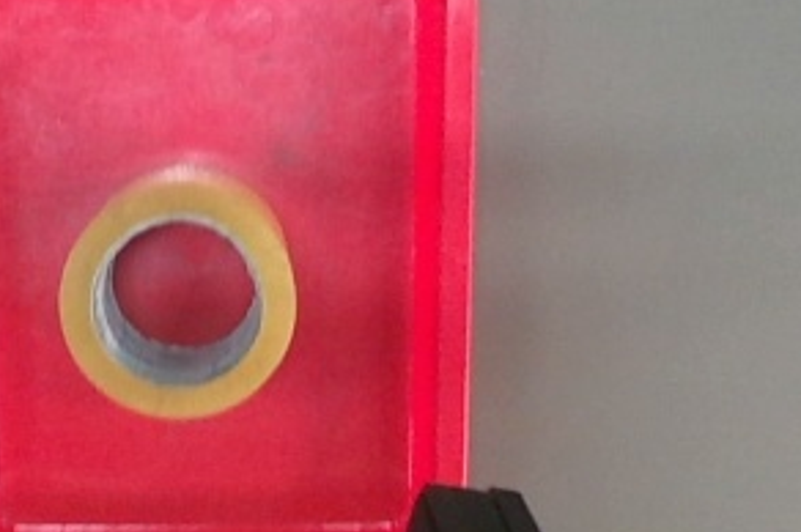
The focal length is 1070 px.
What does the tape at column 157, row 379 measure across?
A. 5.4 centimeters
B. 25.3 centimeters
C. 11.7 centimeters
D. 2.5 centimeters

C

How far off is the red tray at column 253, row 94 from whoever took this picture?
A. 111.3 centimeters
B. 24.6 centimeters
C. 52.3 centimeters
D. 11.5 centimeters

C

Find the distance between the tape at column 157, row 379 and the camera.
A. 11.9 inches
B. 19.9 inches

B

